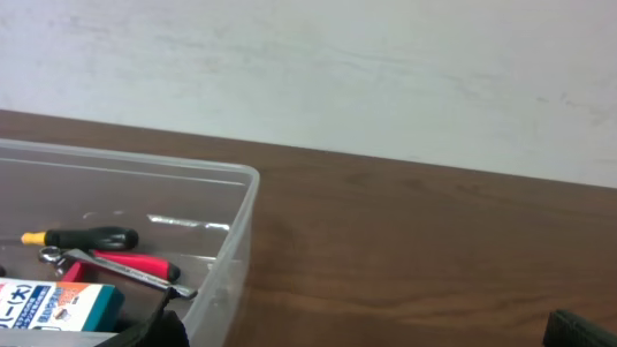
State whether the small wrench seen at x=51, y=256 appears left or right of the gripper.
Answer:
left
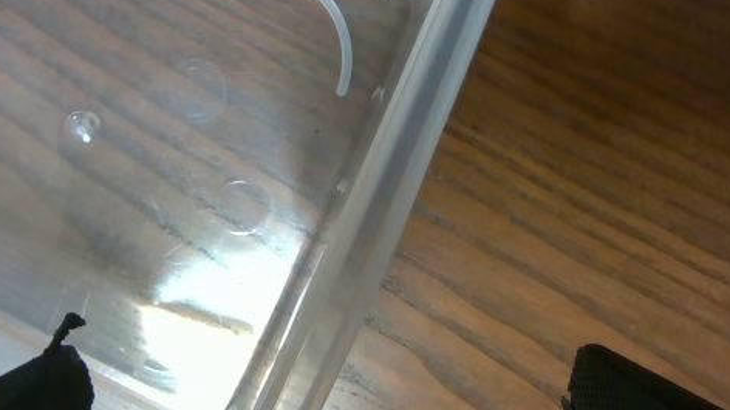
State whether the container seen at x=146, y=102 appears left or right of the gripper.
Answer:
left
